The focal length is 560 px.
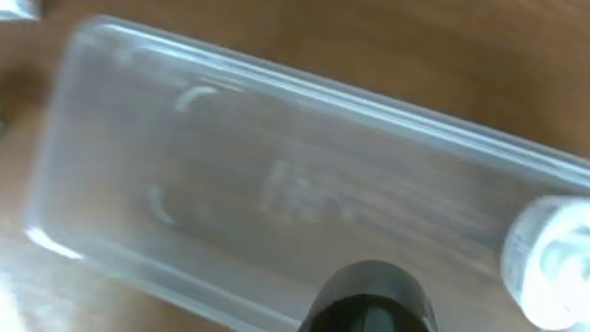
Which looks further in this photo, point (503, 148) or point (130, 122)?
point (130, 122)

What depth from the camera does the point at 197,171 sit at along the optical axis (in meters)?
0.402

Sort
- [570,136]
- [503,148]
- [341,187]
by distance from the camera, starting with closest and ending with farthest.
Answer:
[503,148]
[570,136]
[341,187]

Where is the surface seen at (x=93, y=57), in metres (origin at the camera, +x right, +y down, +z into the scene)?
(-0.114, -0.061, 0.329)

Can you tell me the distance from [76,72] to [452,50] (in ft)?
0.744

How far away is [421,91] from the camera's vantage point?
35.9 centimetres

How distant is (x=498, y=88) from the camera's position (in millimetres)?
345

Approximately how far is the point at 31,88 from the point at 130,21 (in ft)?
0.319

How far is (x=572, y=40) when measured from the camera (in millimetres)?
334

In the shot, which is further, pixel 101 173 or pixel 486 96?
pixel 101 173

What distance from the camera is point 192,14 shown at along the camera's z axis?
0.409 m

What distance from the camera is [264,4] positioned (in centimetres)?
39.4

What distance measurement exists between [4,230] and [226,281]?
191 mm

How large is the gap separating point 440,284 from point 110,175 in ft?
0.825

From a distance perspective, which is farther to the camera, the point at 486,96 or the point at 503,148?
the point at 486,96

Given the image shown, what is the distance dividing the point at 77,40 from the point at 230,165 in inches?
4.97

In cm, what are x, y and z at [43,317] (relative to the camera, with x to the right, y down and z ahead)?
(-19.4, 11.7, 43.5)

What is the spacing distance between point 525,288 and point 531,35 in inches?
6.78

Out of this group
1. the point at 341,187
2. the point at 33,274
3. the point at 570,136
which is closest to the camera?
the point at 570,136

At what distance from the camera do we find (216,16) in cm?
40.4

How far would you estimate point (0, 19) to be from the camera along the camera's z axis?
45.7 cm

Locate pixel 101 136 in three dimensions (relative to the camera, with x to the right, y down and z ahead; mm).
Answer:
(-144, -22, 427)

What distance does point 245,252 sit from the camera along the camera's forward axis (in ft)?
1.278
